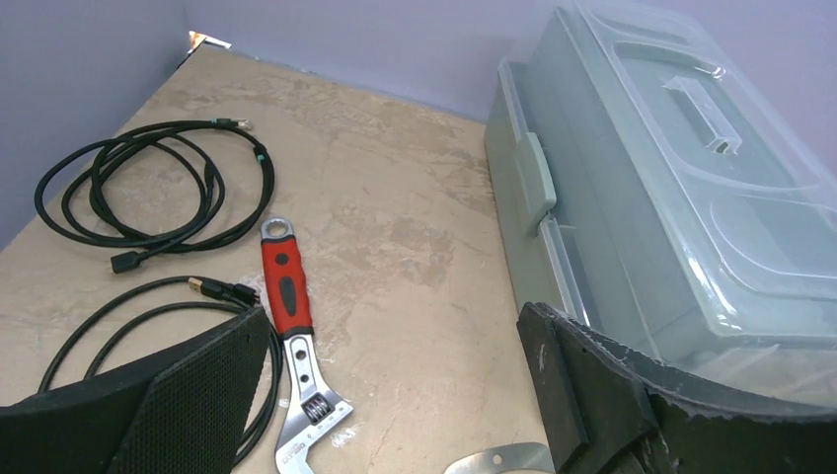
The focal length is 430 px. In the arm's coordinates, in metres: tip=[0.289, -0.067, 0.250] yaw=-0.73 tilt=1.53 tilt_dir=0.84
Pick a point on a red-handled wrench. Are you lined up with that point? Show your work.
Red-handled wrench: at (318, 409)
Spot straight below the gripper: (347, 461)
Offset right in the picture ≈ -0.029 m
Offset up in the picture ≈ 0.033 m
Picture right, in the arm's axes = (cos(yaw), sin(yaw)) = (cos(-0.73), sin(-0.73)) = (0.745, -0.667)
Picture up, in the arm's axes = (-sin(yaw), cos(yaw)) = (0.667, 0.745)
Move = offset right × picture right + offset up × picture up = -0.029 × (0.745, -0.667) + 0.033 × (0.667, 0.745) = (0.000, 0.044) m
Goal = tip + move = (0.289, -0.067) + (0.000, 0.044) = (0.289, -0.023) m
Length of the move = √(0.000² + 0.044²) = 0.044 m
Lined up (within 0.02 m)? 0.044 ≥ 0.02, so no
